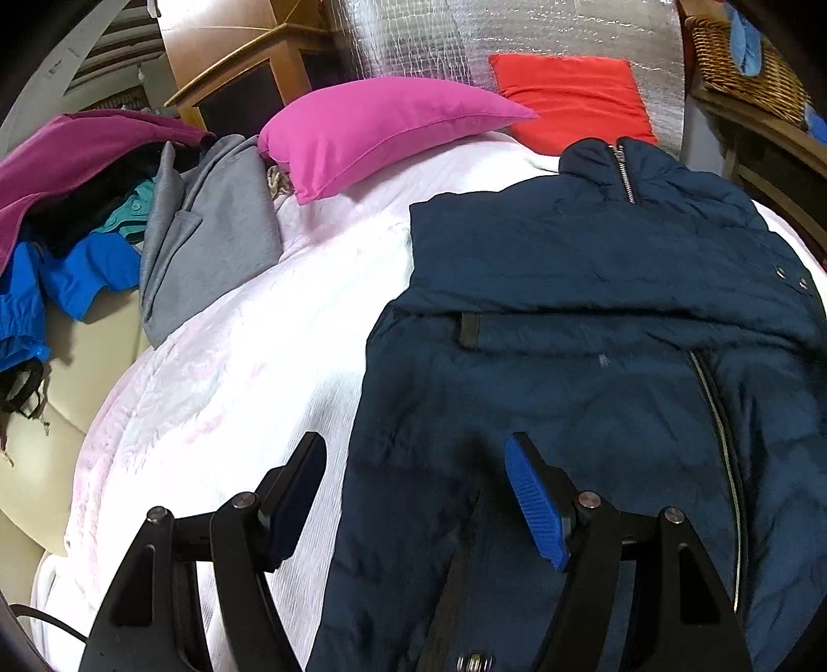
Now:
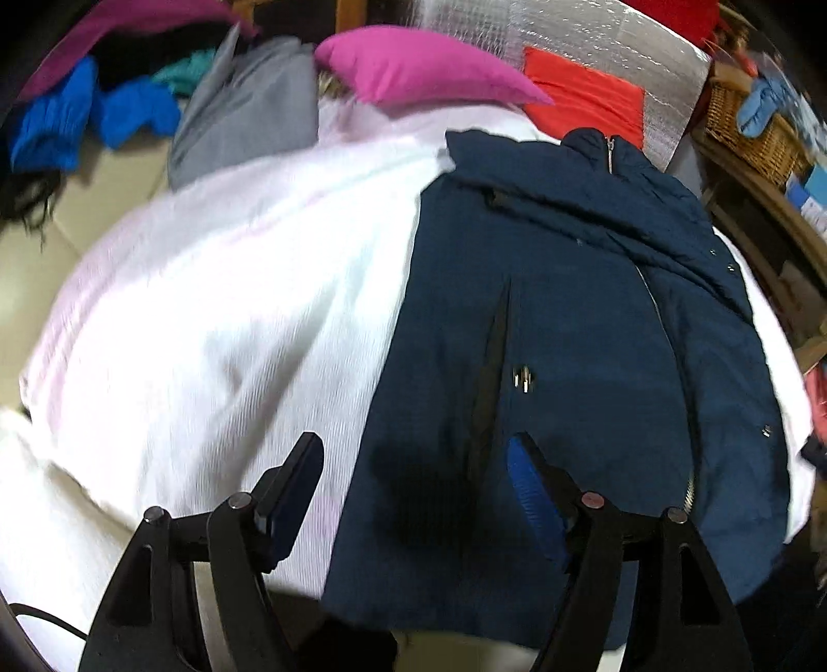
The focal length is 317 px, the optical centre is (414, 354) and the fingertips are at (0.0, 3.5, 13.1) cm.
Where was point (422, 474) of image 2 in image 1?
out of view
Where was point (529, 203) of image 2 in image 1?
[516, 322]
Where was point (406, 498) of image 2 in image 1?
out of view
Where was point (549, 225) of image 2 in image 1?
[551, 352]
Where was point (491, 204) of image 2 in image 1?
[461, 342]
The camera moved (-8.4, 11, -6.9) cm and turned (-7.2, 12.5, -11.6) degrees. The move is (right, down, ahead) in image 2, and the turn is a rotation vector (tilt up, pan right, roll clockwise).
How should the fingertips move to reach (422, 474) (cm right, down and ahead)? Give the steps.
Match in image 1: out of view, so can't triangulate
Depth by eye ≈ 15.6 cm
Right of the camera ≈ 0.4 cm
Down from the camera ≈ 6.2 cm
From the fingertips = (right, down, depth) − fingertips = (0.4, 6.2, 15.6) − (0.0, 3.5, 13.1) = (0.4, 2.7, 2.5) cm
Is that point where the fingertips would close? no
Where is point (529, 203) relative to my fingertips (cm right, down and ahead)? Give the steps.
Match in image 1: (516, 322)
Lens distortion: too large to triangulate
Depth by eye ≈ 27.0 cm
Right of the camera ≈ 11.2 cm
Down from the camera ≈ -14.7 cm
From the fingertips = (right, down, depth) − fingertips = (11.2, -14.7, 27.0) − (0.0, 3.5, 13.1) = (11.2, -18.2, 13.9) cm
Is that point where the fingertips would close? no
